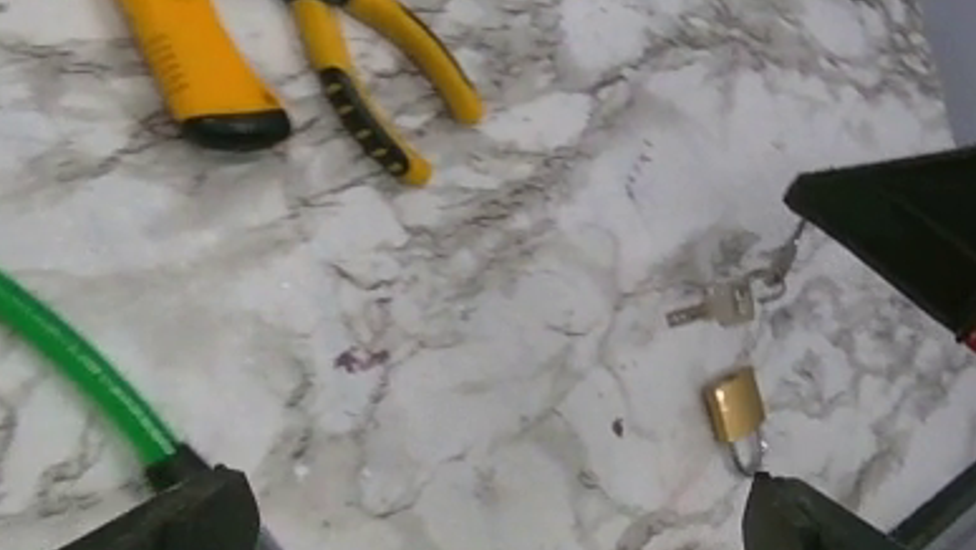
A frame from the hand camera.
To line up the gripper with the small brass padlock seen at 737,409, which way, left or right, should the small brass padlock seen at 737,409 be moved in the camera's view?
left
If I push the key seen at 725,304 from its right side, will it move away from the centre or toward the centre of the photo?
toward the centre
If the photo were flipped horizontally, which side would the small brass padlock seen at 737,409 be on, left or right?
left
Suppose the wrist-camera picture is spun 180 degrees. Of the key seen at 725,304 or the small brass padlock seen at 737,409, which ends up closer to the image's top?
the small brass padlock
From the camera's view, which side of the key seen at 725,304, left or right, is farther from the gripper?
right
